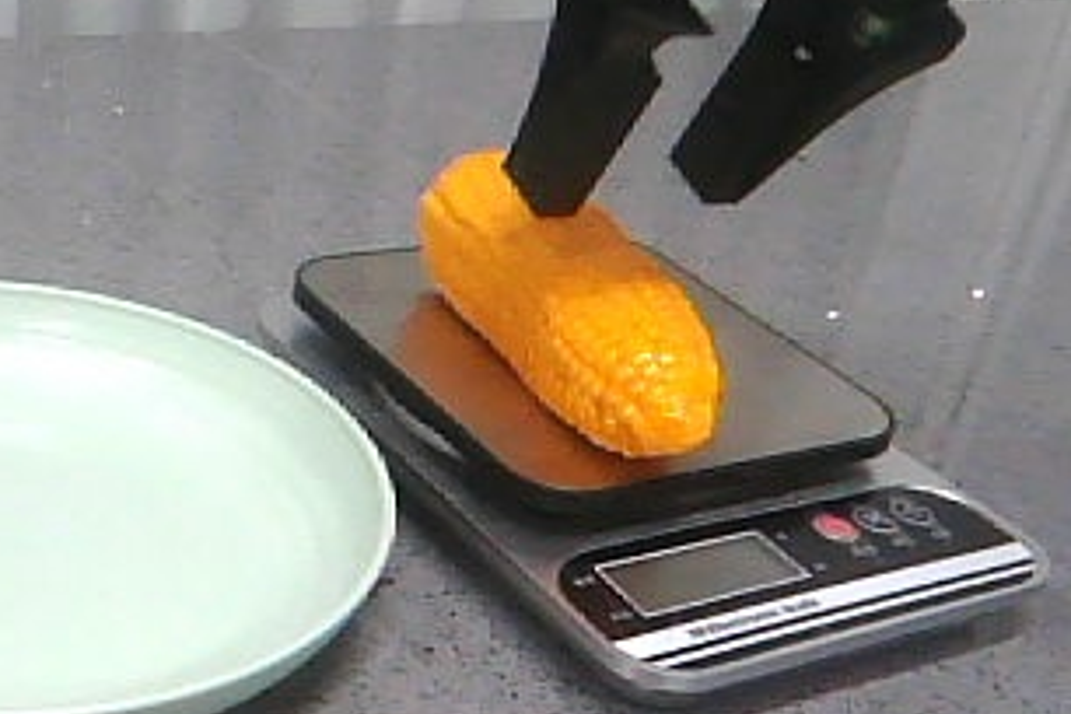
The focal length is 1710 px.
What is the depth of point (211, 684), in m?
0.348
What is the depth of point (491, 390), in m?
0.461
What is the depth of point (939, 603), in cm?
43.2
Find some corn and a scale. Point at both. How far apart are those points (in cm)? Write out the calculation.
Corn: at (596, 327), depth ≈ 43.2 cm
Scale: at (782, 547), depth ≈ 44.0 cm
Gap in the image plane ≈ 7.4 cm
Depth gap = 44.0 - 43.2 = 0.8 cm
Total distance = √(gap in the image plane² + depth gap²) = √(7.4² + 0.8²) = 7.4 cm
